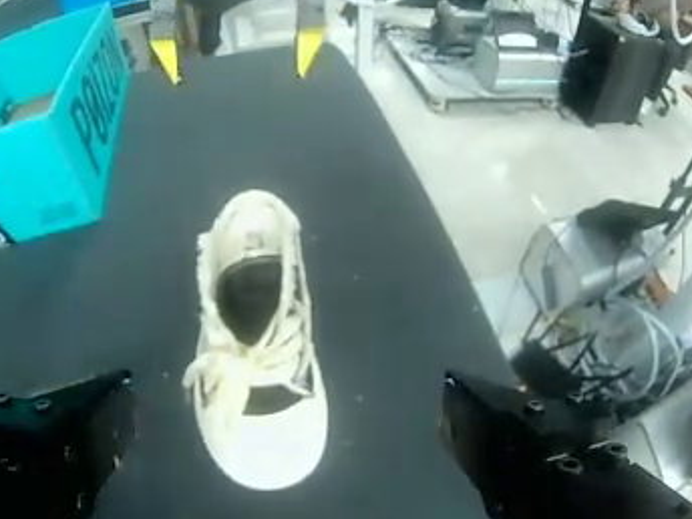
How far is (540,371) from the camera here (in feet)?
3.261

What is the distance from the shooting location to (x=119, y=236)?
1.402 ft

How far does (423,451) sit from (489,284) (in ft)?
3.184

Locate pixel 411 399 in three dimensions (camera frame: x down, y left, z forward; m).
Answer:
(0.114, -0.056, 0.335)

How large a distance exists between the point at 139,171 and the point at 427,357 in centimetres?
41.1

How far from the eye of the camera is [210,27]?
3.807 feet

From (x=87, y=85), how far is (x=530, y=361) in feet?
3.627

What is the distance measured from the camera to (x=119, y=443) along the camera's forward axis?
0.285ft

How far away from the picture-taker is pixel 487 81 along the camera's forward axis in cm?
184.2

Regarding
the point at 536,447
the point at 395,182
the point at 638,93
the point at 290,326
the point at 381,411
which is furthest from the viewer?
the point at 638,93

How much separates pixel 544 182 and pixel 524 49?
0.675m

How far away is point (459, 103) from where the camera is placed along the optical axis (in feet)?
6.122

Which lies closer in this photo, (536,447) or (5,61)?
(536,447)

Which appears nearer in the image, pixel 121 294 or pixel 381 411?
pixel 381 411

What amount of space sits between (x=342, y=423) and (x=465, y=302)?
0.161 meters

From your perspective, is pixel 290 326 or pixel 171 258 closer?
pixel 290 326

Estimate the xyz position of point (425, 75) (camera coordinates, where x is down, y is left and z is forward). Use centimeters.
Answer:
(-88.8, -41.1, 192.7)

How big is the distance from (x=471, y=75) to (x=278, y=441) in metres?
2.089

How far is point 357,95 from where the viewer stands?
60.8 centimetres

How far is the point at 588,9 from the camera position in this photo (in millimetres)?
1552

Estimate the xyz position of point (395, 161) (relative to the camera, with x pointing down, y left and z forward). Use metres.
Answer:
(-0.119, -0.063, 0.515)

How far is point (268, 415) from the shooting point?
0.866ft

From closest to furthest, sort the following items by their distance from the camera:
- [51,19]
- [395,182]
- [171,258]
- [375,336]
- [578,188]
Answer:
[375,336], [171,258], [395,182], [51,19], [578,188]
